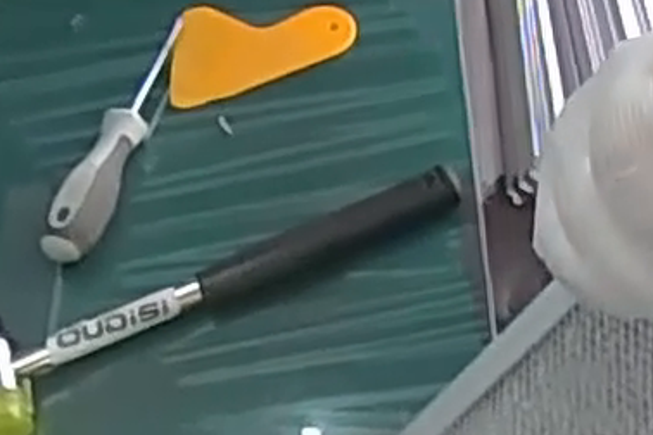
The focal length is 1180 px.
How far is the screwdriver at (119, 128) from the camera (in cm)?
62.1
